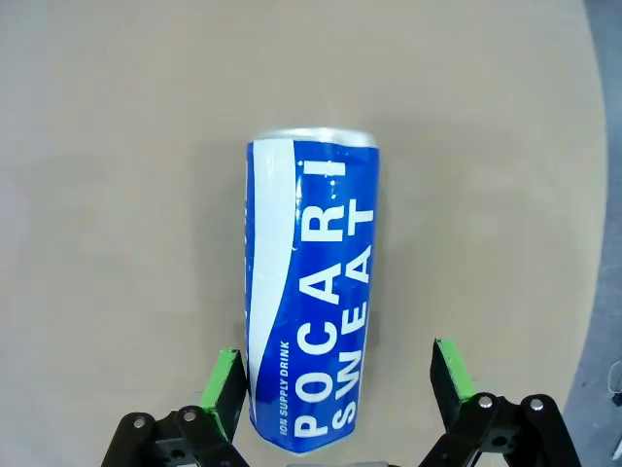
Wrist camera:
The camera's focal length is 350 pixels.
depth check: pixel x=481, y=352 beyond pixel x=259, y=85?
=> Yes.
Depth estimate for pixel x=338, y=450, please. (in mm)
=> 214
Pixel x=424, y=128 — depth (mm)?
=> 173
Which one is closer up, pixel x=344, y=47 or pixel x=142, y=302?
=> pixel x=344, y=47
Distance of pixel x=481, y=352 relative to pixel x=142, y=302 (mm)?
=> 204
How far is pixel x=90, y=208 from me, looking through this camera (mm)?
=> 178
